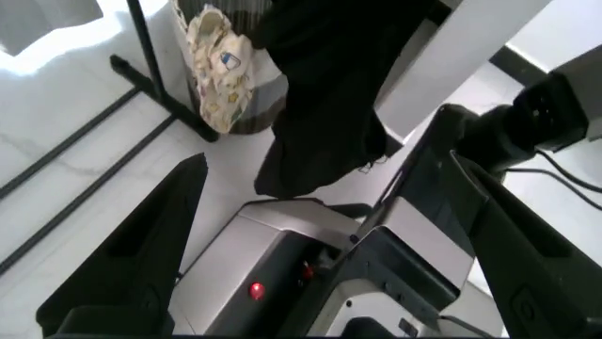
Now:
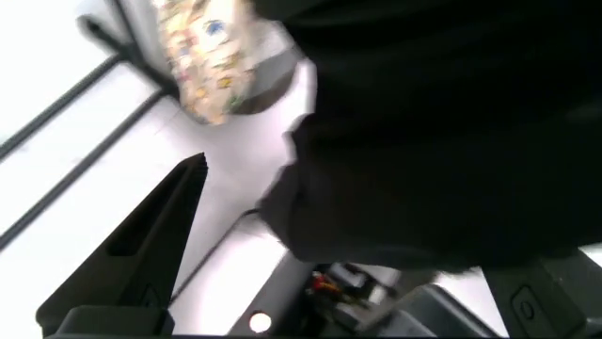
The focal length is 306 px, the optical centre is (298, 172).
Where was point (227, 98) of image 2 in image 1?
[235, 110]
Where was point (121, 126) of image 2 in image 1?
[140, 143]
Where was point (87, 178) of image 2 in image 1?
[109, 186]
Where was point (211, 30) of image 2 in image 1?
[225, 59]
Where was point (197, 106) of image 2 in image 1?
[211, 118]
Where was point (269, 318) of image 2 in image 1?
[264, 287]
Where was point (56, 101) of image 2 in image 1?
[87, 122]
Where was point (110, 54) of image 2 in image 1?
[133, 85]
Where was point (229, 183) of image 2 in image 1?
[232, 192]
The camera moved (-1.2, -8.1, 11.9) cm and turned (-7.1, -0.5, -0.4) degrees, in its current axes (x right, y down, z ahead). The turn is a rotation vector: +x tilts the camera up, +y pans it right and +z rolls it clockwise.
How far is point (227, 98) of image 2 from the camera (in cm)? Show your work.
Same point in image 1: (235, 110)
Lens distortion: small
With the camera's turn undone = (235, 110) rotated by (7.1, 0.5, 0.4) degrees = (236, 69)
Disparity in y = 69 - 98 = -29 px
Pixels from centre = 69 - 172 = -103 px
Depth = (focal length · move down - pixels from centre · move ahead) / disparity = (306 · (-8.1) - (-103) · 11.9) / (-29) = (-2478.6 - (-1225.7)) / (-29) = -1252.9 / (-29) = 43.2 cm
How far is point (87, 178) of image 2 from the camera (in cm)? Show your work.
Same point in image 1: (109, 186)
Lens distortion: small
With the camera's turn undone = (109, 186) rotated by (7.1, 0.5, 0.4) degrees = (112, 147)
Disparity in y = 147 - 178 = -31 px
Pixels from centre = 147 - 172 = -25 px
Depth = (focal length · move down - pixels from centre · move ahead) / disparity = (306 · (-8.1) - (-25) · 11.9) / (-31) = (-2478.6 - (-297.5)) / (-31) = -2181.1 / (-31) = 70.4 cm
